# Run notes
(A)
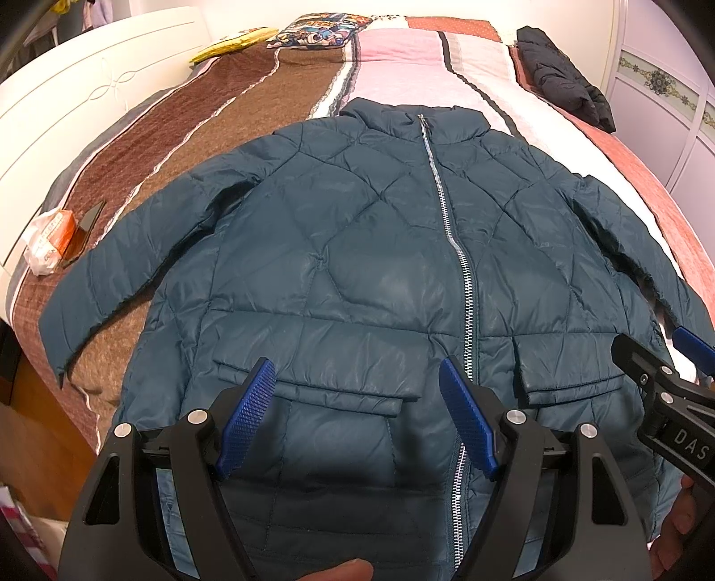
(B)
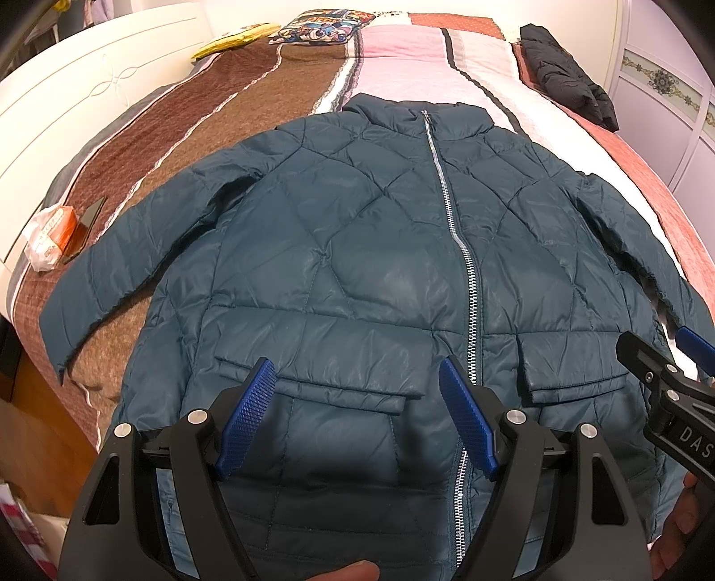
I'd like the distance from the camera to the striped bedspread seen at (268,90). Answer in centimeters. 56.5
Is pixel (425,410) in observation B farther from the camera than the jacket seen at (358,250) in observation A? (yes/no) No.
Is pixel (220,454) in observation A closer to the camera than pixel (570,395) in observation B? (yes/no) Yes.
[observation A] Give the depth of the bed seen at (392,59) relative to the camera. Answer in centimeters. 80.4
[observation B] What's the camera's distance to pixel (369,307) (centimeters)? 18.6
